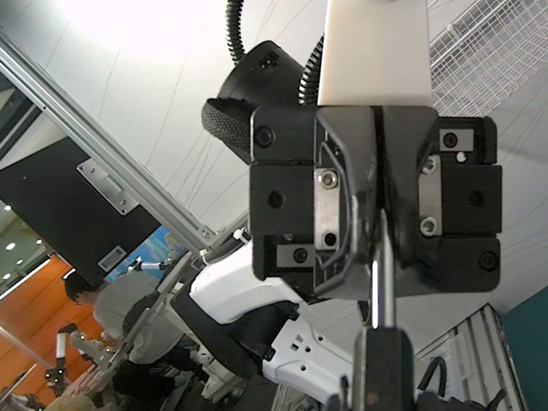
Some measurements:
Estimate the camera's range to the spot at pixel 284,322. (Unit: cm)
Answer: 52.6
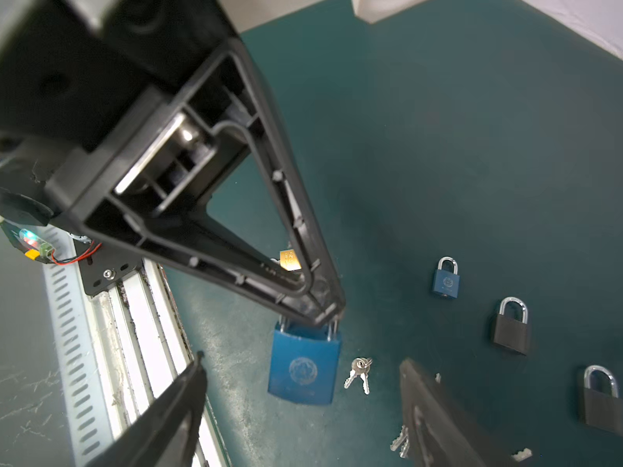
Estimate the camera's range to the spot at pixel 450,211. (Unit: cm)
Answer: 33.3
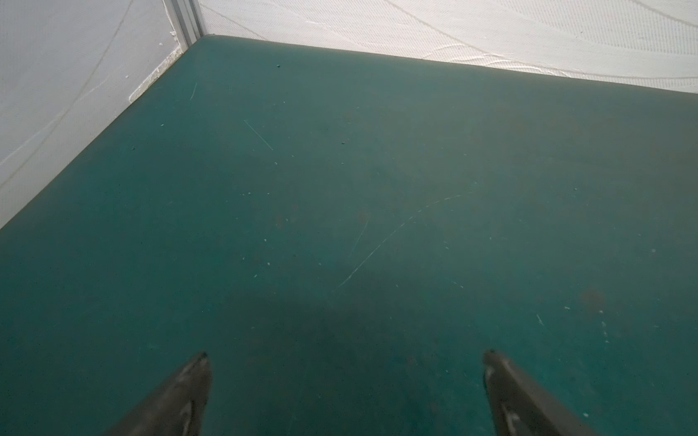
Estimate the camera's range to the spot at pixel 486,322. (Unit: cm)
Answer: 17.3
